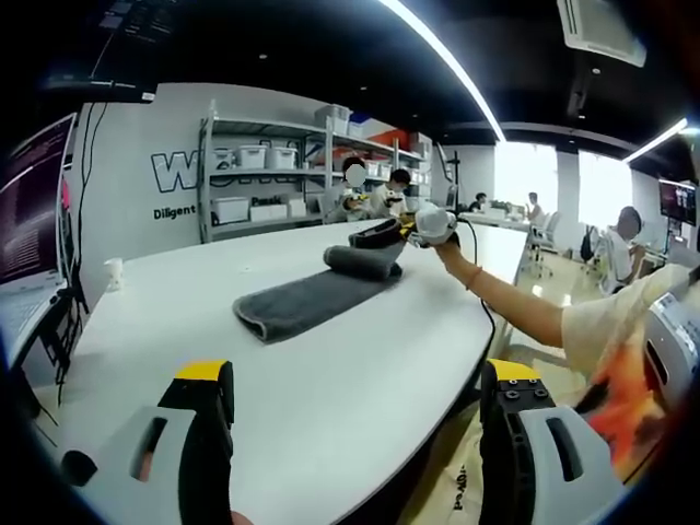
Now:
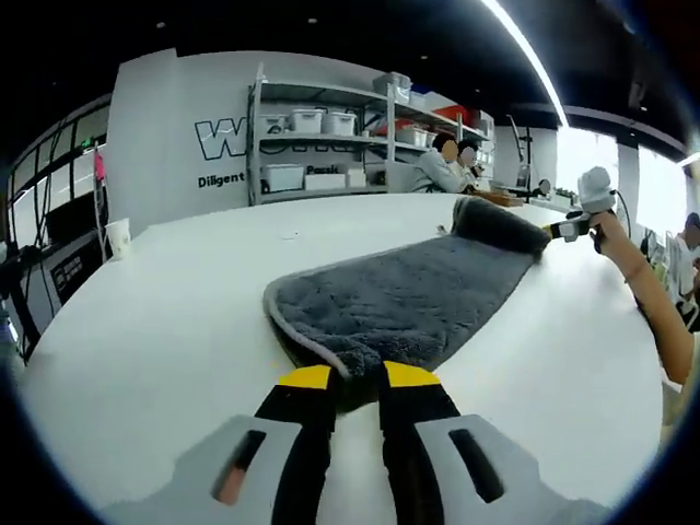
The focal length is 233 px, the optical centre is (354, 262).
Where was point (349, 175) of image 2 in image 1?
[290, 205]
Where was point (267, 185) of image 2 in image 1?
[216, 217]
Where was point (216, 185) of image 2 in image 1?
[170, 217]
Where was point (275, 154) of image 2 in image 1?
[223, 187]
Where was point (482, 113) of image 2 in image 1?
[420, 135]
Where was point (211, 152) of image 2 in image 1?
[165, 185]
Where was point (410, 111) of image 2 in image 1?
[348, 140]
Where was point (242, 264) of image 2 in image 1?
[216, 291]
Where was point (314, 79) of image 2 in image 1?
[260, 112]
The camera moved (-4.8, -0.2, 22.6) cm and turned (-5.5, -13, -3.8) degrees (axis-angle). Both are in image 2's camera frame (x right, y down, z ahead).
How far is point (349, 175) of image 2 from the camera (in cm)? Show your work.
Same point in image 1: (290, 205)
Lens distortion: small
Without the rotation = (290, 205) rotated by (5.5, 13, 3.8) degrees = (348, 181)
Shift in y = 181 - 175 = 6 px, too small to triangulate
Estimated depth ≈ 250.4 cm
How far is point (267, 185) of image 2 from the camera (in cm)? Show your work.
Same point in image 1: (216, 217)
Lens distortion: too large to triangulate
Estimated depth ≈ 208.8 cm
